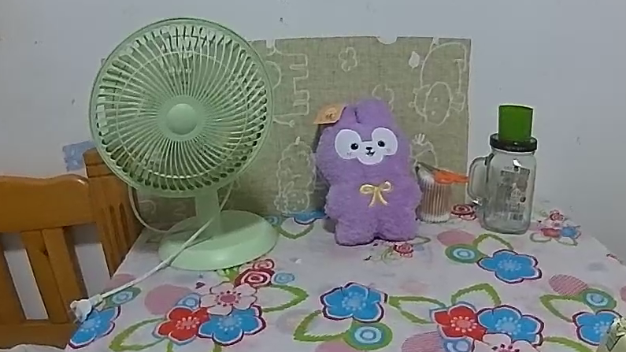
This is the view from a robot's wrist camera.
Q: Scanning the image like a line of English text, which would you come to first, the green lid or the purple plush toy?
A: the purple plush toy
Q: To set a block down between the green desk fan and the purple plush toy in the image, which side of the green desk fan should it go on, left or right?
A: right
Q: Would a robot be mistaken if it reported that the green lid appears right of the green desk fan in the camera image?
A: no
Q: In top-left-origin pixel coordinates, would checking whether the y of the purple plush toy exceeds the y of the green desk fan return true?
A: yes
